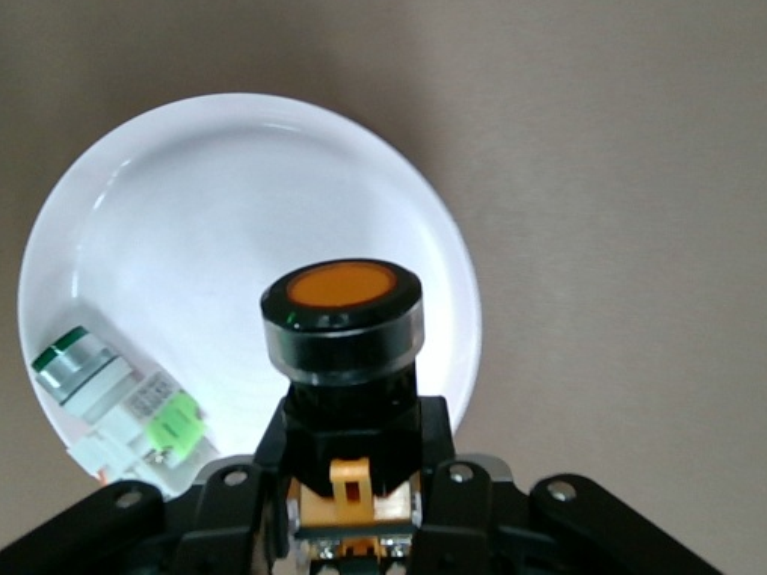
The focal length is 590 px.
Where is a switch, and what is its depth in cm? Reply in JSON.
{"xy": [344, 319], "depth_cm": 11.4}
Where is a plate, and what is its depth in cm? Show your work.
Position in the image: (218, 198)
Edge pixels: (18, 300), (464, 244)
Size in pixels = √((464 − 18)² + (300 − 244)²) = 450 px
True size ≈ 17.8 cm
Distance = focal length × true size ÷ size in pixels = 590 × 17.8 ÷ 450 = 23.3 cm
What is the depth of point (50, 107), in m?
0.24
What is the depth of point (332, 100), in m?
0.24
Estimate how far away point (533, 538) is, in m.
0.10
